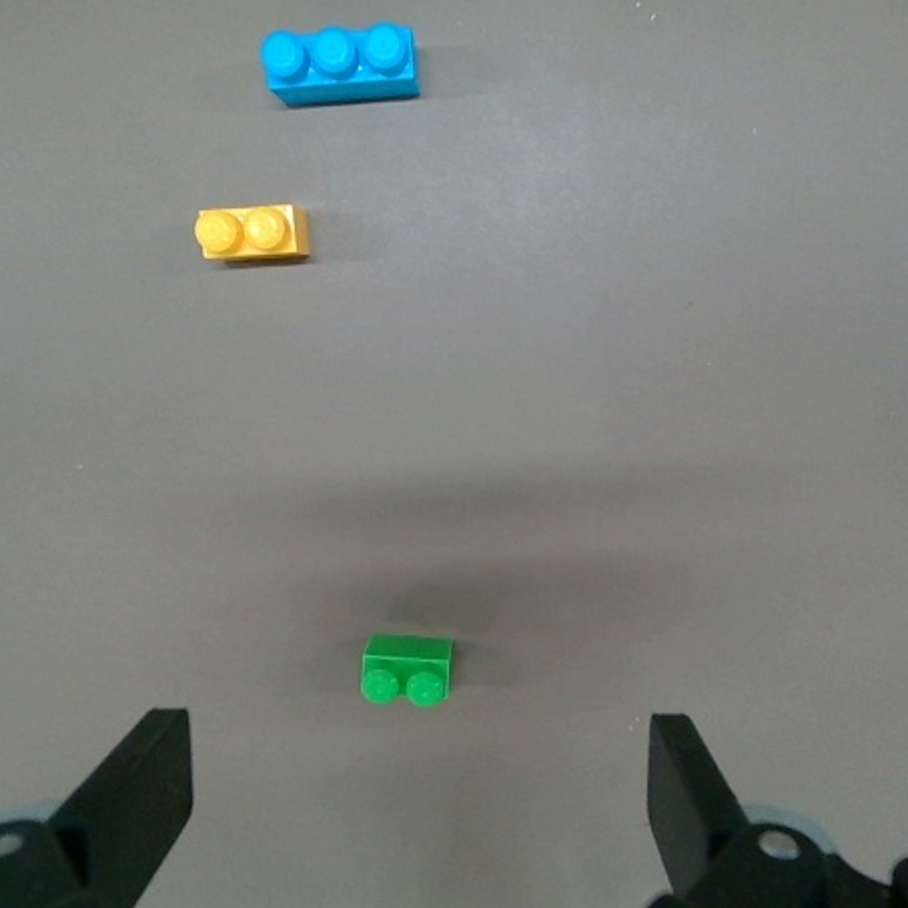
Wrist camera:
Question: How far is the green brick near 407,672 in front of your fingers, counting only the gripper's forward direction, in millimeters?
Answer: 379 mm.

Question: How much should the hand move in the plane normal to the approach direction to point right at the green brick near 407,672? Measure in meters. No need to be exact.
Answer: 0.04 m to the left, 0.14 m down.

